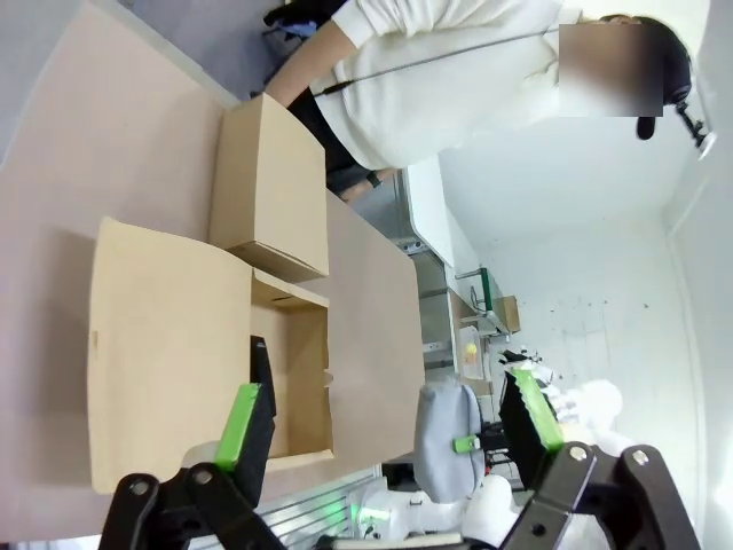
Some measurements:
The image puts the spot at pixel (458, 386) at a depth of 0.619 metres.
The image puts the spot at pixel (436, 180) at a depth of 1.983 metres.
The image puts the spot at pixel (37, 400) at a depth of 0.285 metres.
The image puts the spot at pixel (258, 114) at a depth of 0.555 metres.
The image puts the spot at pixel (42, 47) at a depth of 0.308 metres.
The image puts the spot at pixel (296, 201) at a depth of 0.597 metres.
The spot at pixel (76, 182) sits 0.360 metres from the camera.
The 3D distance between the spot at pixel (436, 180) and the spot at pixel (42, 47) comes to 1.835 metres.
